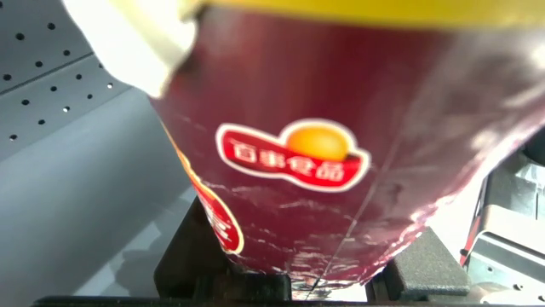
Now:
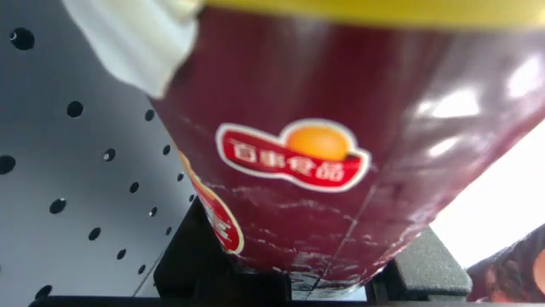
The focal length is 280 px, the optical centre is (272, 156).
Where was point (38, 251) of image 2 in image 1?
out of view
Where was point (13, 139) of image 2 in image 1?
out of view
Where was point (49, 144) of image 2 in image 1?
out of view
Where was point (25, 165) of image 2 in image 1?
out of view
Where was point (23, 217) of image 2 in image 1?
out of view
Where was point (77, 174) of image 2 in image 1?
out of view
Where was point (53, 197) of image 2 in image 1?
out of view
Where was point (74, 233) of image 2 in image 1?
out of view
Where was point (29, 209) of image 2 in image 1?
out of view
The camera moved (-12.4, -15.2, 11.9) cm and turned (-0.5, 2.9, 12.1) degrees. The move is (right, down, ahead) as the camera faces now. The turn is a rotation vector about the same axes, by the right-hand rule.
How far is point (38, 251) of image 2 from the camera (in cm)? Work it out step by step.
Match in image 1: out of view, so can't triangulate
Estimated depth ≈ 9.2 cm
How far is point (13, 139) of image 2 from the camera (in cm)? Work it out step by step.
Match in image 1: out of view, so can't triangulate
Estimated depth ≈ 8.0 cm
